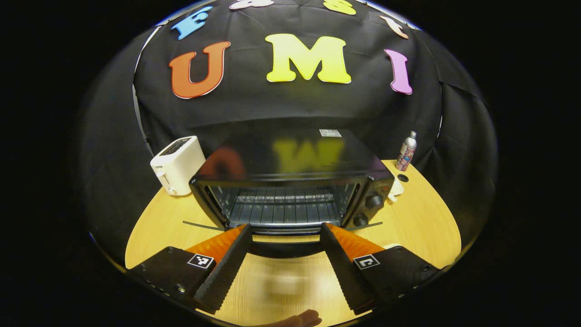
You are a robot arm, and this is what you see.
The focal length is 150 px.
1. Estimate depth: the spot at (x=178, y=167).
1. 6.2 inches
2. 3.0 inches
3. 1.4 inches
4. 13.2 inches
4.
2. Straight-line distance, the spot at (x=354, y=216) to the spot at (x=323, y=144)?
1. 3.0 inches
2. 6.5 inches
2.
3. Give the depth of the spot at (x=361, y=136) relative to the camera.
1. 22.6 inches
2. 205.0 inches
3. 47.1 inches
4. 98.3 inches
1.
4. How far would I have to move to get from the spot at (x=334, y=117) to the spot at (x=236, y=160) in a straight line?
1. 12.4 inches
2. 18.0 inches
2.
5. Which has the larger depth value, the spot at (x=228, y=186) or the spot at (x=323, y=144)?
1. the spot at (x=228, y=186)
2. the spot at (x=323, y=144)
2.
